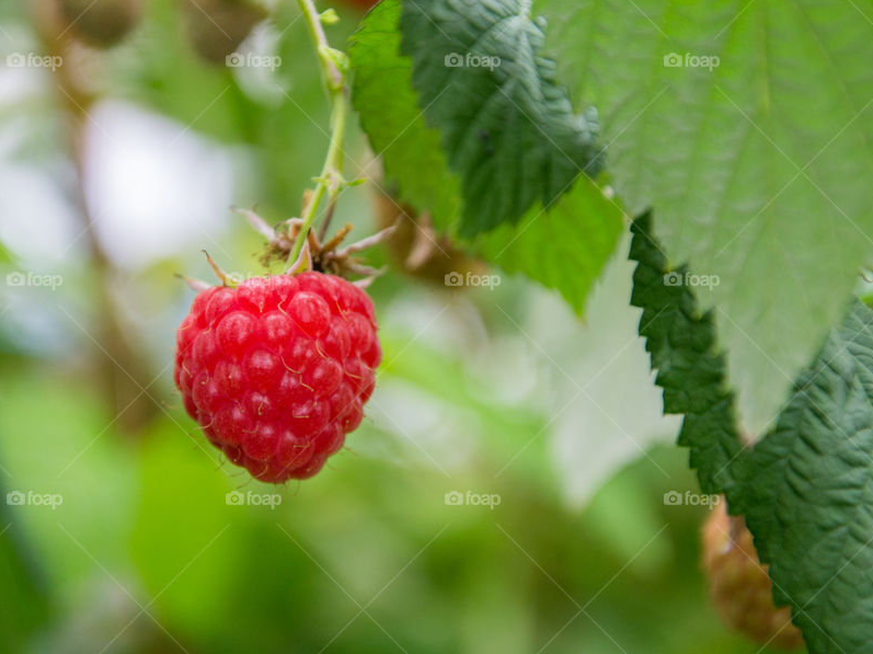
distance from camera to the ripe red raspberry at 279,370	14.1 centimeters.
measured depth of the large green leaf at 435,187	15.2 centimeters.
3D dist the large green leaf at 435,187 to point 190,368	3.2 centimeters.
the thin green stem at 326,176 camera distance	13.7 centimeters.
camera depth of point 331,419	14.2 centimeters.
real distance the thin green stem at 326,176 to point 872,227	5.4 centimeters.
distance camera to point 872,227	10.2 centimeters.
greater camera distance (point 765,18, point 190,368)	Point 190,368.
